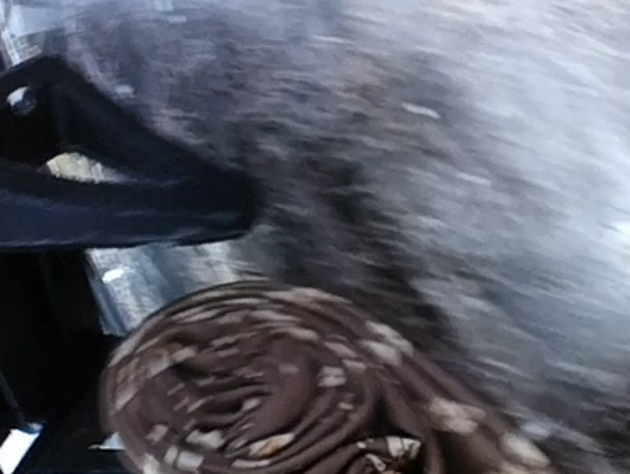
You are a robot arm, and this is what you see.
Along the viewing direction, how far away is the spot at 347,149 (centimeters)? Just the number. 8.8
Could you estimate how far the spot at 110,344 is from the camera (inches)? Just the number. 7.2
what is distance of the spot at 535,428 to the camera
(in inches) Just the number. 2.9
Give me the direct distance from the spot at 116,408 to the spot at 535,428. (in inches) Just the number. 2.8
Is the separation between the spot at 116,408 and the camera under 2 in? no
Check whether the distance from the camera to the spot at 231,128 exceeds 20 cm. no
